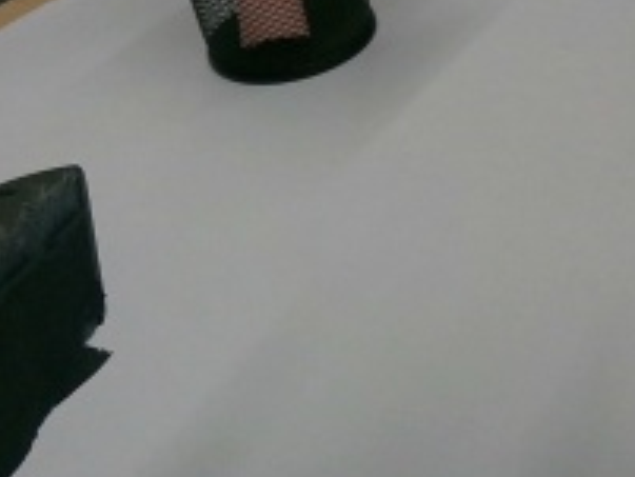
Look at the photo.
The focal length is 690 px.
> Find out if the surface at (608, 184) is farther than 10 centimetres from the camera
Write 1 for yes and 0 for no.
1
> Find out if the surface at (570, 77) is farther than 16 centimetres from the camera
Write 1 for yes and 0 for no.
1
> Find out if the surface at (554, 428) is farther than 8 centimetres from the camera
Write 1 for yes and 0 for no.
1
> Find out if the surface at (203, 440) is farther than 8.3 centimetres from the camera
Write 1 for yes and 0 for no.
1
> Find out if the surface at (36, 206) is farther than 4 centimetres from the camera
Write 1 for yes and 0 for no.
1
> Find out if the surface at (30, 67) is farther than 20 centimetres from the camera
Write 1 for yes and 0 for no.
1
